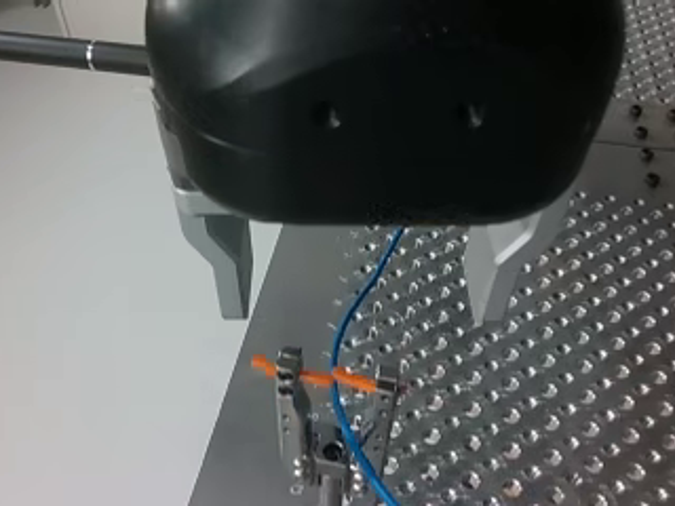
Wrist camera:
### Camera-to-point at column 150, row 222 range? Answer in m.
about 1.46 metres

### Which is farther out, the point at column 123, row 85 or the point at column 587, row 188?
the point at column 123, row 85

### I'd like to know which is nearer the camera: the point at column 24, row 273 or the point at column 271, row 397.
the point at column 271, row 397

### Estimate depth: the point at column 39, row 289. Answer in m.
about 1.31 metres

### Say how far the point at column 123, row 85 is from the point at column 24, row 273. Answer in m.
about 0.70 metres

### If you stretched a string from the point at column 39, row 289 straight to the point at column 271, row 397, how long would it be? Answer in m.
about 1.13 metres

